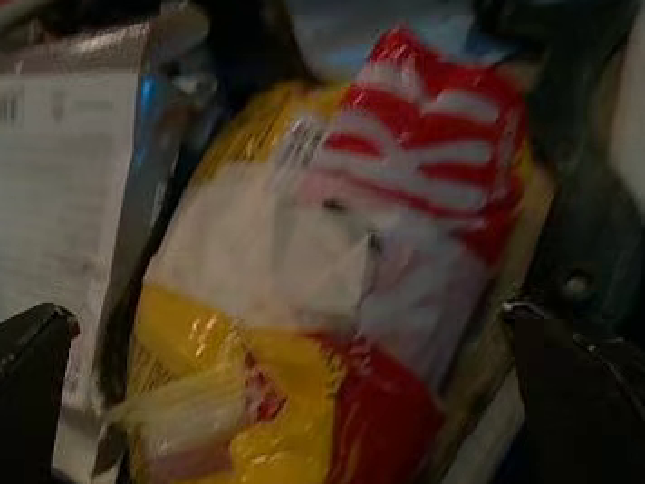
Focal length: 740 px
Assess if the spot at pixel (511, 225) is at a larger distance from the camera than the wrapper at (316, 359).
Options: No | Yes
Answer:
Yes
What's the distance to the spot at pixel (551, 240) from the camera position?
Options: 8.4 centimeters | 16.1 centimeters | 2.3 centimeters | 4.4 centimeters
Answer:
16.1 centimeters
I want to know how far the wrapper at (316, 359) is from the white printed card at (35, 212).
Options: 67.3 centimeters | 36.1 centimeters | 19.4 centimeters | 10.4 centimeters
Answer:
10.4 centimeters
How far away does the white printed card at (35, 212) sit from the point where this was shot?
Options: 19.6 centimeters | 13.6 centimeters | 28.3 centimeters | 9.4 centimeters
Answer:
19.6 centimeters
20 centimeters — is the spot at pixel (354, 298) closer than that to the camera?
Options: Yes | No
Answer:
Yes
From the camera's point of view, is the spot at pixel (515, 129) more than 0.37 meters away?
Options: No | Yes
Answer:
No
